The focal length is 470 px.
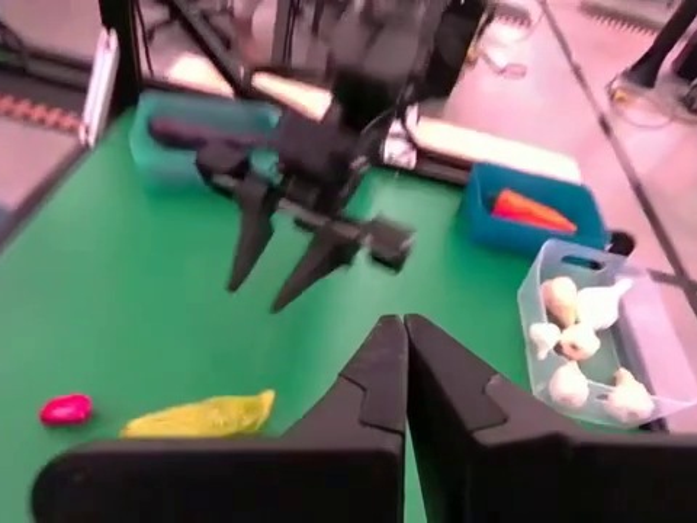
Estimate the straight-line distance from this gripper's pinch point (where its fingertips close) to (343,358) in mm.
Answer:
406

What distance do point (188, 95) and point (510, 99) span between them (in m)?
2.70

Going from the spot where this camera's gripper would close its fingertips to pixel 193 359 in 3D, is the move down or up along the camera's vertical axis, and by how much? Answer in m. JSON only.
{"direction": "down", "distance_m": 0.079}

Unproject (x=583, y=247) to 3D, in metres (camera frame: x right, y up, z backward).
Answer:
(0.297, 0.018, -0.595)

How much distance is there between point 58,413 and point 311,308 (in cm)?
26.1

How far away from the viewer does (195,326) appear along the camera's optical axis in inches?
19.45

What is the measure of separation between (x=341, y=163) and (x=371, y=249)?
0.07 meters

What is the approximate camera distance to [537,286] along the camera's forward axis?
0.57m

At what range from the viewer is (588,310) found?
578 mm

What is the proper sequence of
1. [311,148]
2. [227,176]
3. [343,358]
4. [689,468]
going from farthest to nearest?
[343,358] > [227,176] > [311,148] > [689,468]

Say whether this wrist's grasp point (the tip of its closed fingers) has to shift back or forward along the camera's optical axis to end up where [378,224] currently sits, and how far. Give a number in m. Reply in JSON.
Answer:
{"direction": "forward", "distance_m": 0.264}

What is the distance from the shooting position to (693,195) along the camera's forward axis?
102.10 inches

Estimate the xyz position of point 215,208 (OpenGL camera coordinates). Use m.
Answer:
(-0.175, 0.070, -0.620)

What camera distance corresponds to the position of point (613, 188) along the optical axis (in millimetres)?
2480

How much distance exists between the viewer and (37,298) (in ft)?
1.57

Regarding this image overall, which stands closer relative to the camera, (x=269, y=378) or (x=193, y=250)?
(x=269, y=378)

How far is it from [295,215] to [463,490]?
1.109 ft

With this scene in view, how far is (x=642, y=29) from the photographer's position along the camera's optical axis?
4.33 m

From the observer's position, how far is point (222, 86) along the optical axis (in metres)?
0.78

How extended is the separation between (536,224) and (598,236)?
0.09 meters

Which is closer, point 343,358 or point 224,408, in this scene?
point 224,408

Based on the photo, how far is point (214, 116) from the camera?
2.208 feet

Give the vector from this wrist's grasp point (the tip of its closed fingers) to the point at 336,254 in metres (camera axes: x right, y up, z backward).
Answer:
(-0.021, 0.024, -0.262)

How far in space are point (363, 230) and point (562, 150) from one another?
2.66 m

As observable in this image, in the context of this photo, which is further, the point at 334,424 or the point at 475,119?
the point at 475,119

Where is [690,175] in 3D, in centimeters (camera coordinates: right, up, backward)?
(201.7, 51.0, -275.1)

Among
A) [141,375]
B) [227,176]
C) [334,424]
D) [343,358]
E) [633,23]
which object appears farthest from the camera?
[633,23]
